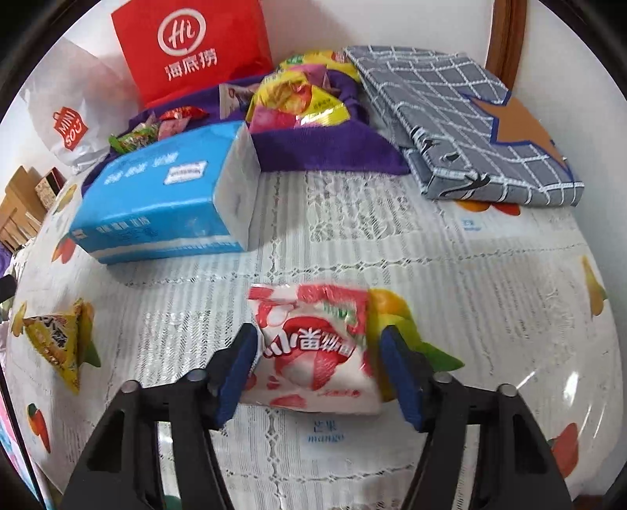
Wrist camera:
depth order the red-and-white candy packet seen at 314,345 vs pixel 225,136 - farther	pixel 225,136
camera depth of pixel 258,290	12.5 cm
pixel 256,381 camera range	9.6 cm
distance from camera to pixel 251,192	16.6 cm
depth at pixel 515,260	14.0 cm
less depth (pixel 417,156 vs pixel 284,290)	pixel 284,290
